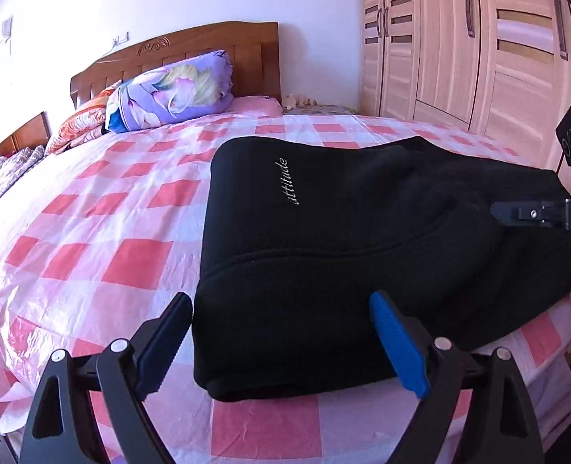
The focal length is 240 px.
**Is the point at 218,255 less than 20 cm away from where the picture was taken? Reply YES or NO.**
YES.

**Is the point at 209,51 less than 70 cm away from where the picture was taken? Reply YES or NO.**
NO.

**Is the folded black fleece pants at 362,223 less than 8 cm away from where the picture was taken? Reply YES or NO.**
NO.

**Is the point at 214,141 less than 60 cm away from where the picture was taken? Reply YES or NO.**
YES.

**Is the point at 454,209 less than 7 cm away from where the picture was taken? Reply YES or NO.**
NO.

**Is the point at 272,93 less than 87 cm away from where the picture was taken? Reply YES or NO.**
NO.

